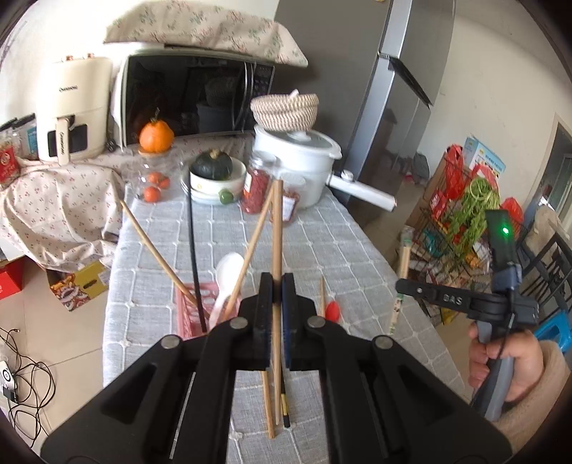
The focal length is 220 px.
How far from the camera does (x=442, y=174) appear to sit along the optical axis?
53.0 centimetres

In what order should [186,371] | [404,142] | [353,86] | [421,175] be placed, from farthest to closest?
[421,175]
[404,142]
[353,86]
[186,371]

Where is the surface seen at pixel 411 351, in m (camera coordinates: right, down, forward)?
(0.251, 0.236, 0.300)

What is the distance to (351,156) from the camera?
2.221 feet

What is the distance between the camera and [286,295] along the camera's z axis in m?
0.096

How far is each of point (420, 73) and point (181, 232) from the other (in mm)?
1013

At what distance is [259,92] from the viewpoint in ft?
1.960

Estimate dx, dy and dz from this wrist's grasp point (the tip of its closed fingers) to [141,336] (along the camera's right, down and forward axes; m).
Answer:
(-0.196, 0.129, 0.116)

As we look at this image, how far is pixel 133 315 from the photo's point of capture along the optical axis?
0.267 metres

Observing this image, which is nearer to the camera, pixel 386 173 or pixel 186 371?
pixel 186 371

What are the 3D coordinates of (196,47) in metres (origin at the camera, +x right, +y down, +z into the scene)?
(-0.198, -0.442, 0.386)

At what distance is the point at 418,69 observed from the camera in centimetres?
54.9

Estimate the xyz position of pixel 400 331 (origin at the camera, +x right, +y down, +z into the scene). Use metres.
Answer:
(0.241, 0.206, 0.340)

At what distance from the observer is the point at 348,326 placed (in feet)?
1.123

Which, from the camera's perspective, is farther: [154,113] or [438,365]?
[154,113]

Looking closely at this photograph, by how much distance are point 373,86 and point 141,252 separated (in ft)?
2.480

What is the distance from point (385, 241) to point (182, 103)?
1151mm

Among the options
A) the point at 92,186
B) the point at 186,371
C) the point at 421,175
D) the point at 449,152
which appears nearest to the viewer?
the point at 186,371

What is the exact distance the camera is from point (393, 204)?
1.790 ft

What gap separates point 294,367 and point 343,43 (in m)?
0.842

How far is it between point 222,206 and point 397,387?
52.3 cm

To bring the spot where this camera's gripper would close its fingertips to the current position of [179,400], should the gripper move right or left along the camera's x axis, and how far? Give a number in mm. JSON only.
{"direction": "left", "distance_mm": 32}

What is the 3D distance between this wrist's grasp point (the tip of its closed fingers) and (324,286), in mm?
306

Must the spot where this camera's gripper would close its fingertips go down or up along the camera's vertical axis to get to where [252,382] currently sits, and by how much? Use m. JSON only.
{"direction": "down", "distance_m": 0.180}

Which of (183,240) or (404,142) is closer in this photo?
(183,240)

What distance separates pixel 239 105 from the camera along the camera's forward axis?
595 mm

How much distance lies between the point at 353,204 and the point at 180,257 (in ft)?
2.117
